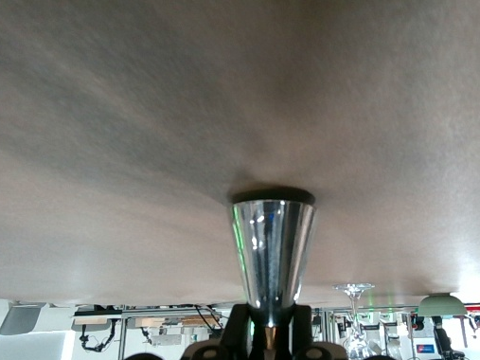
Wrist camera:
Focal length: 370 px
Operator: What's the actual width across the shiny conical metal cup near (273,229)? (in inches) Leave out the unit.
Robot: 1.0
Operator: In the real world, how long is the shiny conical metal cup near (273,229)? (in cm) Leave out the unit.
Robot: 4.8
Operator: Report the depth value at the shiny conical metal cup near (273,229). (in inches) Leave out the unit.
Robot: 5.4
